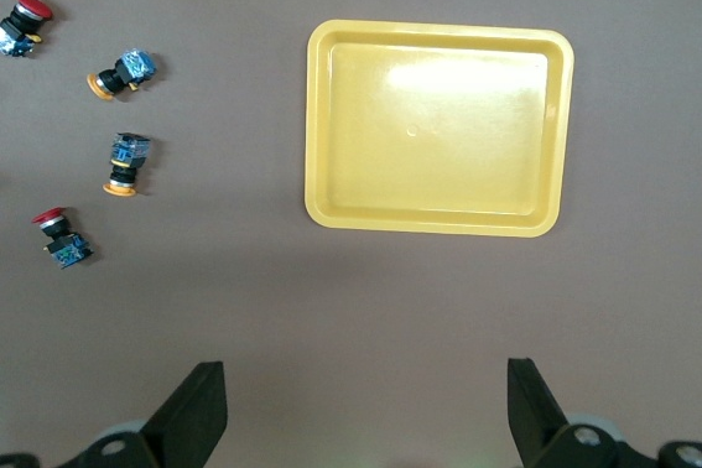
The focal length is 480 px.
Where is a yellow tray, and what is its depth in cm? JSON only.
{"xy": [436, 123], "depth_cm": 63.9}
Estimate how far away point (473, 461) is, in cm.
71.3
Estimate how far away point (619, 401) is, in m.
0.69
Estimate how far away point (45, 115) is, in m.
0.65
